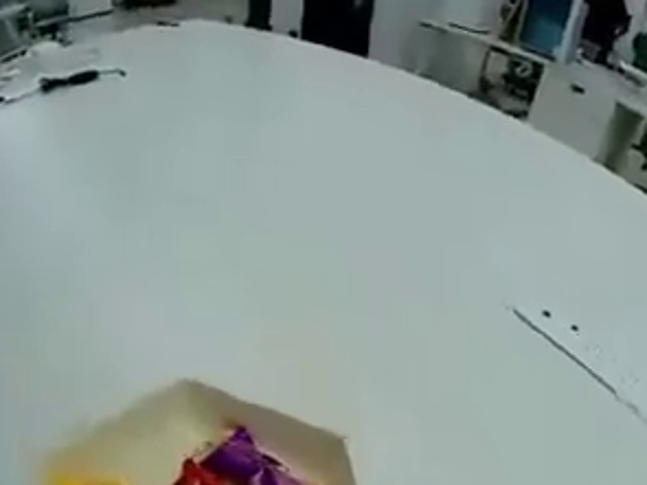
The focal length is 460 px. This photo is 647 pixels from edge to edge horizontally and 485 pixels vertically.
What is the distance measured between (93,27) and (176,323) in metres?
5.90

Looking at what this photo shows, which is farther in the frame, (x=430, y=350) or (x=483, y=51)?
(x=483, y=51)

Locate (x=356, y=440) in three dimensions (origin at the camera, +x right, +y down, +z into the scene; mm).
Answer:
(23, 134, 296)

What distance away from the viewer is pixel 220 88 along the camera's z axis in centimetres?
88.5

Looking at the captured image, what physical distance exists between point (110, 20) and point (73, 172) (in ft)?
19.16

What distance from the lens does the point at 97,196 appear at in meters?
0.53

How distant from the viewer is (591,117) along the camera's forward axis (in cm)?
188.2

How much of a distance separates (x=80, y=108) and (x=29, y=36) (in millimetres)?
5151

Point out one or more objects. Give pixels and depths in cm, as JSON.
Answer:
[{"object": "tabletop", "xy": [288, 246], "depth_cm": 46.6}]

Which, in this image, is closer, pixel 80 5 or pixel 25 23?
pixel 25 23

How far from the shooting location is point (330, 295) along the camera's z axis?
0.41 metres

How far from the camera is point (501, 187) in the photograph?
0.65m

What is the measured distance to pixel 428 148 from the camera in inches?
28.60

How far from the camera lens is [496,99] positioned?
270.4 cm

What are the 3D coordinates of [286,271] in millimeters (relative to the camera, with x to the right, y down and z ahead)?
(-35, 26, 435)

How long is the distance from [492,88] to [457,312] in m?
2.92

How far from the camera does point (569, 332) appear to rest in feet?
1.35

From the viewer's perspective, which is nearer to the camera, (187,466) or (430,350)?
(187,466)
